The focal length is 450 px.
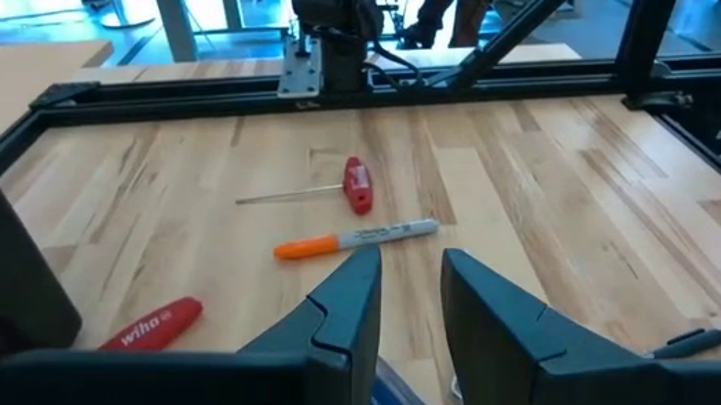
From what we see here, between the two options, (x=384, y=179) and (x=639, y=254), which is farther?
(x=384, y=179)

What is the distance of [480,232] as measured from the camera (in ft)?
1.267

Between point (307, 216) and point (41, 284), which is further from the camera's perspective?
point (307, 216)

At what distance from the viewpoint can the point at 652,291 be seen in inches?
12.93

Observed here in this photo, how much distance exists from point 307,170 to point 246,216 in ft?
0.288

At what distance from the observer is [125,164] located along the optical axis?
495mm

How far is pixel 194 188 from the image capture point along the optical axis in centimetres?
45.6

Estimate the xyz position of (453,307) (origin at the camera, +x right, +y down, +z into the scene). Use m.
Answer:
(0.019, 0.021, 0.089)

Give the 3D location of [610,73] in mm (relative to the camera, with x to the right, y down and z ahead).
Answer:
(335, -172, 581)

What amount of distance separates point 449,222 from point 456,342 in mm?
316

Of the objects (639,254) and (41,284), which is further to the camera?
(639,254)

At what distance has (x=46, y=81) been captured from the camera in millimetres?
710

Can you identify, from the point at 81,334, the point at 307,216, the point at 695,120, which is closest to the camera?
the point at 81,334

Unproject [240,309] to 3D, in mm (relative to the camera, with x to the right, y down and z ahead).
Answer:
(-89, 79, 334)

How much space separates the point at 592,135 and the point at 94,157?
57.1cm

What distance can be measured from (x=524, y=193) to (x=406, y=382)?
0.229 meters

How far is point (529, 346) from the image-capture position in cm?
6.0

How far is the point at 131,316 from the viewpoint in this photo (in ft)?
1.093

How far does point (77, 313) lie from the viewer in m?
0.320

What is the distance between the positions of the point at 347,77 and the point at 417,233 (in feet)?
0.839

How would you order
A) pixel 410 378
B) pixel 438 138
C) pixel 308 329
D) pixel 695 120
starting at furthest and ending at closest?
pixel 695 120 → pixel 438 138 → pixel 410 378 → pixel 308 329

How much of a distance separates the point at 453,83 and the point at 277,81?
0.236m

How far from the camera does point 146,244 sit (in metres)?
0.393
